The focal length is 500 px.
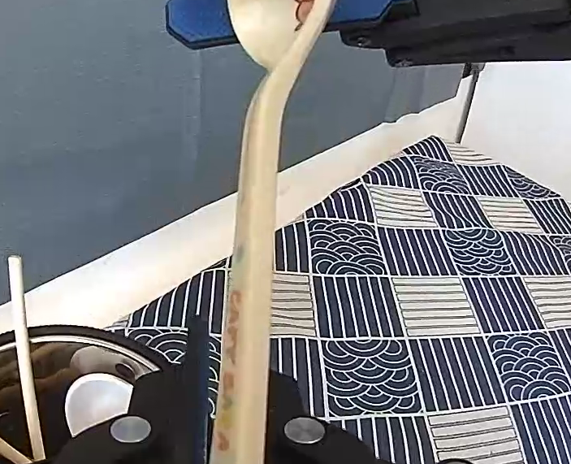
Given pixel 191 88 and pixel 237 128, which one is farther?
pixel 237 128

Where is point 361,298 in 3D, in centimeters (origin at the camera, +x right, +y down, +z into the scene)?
(6.7, 5.8, 43.3)

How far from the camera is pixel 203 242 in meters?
0.457

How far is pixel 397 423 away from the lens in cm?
33.6

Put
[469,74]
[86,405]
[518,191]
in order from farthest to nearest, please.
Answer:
[469,74] > [518,191] > [86,405]

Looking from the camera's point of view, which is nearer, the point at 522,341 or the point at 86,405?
the point at 86,405

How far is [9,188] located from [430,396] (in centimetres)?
34.5

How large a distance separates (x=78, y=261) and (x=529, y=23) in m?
0.382

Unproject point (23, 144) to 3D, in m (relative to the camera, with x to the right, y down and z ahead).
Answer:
(-0.176, -0.059, 0.302)

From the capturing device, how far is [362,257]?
47.6 cm

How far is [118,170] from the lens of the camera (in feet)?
1.247

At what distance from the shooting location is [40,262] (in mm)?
367

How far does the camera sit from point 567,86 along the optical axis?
2.457ft

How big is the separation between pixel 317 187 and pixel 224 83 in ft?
0.586

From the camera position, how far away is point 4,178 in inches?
11.94

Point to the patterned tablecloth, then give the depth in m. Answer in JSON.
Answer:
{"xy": [457, 297], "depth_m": 0.447}

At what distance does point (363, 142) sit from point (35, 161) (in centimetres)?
43.6

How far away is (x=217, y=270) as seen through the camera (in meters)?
0.433

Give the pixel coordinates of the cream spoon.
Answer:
(262, 184)
